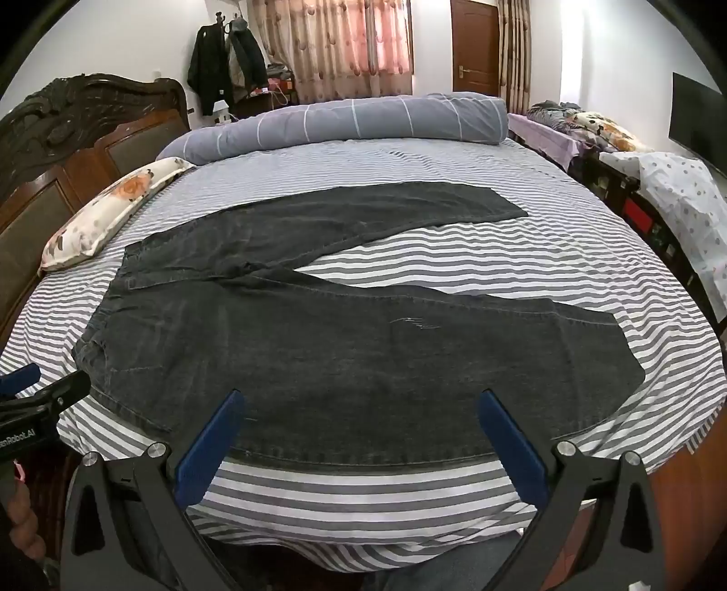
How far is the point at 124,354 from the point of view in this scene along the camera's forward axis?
0.892ft

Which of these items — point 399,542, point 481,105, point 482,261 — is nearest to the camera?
point 399,542

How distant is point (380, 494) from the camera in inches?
7.91

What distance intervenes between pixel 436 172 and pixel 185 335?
63.8 cm

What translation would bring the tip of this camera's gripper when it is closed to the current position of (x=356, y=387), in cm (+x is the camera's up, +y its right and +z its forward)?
(-3.7, -0.5, 12.5)

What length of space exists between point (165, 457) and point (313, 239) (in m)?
0.394

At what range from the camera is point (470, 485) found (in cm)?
19.7

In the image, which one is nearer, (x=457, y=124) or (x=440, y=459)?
(x=440, y=459)

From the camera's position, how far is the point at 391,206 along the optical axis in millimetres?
479

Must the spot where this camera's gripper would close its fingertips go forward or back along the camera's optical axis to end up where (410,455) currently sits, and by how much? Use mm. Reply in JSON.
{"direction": "forward", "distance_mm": 89}

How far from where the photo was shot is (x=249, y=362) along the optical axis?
0.902 feet

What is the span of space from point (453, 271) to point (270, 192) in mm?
456

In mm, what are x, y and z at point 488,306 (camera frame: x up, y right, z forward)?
(2, 150, 306)

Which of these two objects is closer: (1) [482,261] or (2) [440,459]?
(2) [440,459]

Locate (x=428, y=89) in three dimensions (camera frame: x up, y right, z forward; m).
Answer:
(2.666, 0.820, 2.556)

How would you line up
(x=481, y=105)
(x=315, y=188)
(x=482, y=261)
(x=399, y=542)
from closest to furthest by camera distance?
(x=399, y=542), (x=482, y=261), (x=315, y=188), (x=481, y=105)

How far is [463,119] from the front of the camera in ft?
2.782

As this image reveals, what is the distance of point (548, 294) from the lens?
0.316 metres

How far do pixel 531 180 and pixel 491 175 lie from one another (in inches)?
5.49

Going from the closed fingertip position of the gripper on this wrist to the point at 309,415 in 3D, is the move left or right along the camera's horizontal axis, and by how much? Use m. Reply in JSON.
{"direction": "left", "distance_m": 0.049}

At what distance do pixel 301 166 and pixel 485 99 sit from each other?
2.668 feet

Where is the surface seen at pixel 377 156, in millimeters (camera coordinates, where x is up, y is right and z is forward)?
(443, 46, 728)

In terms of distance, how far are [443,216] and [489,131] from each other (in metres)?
0.784

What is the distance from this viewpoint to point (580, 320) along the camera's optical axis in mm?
279

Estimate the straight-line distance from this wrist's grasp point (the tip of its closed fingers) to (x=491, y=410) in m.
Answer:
0.060

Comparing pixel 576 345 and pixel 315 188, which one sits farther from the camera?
pixel 315 188

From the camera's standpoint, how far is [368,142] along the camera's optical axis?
867mm
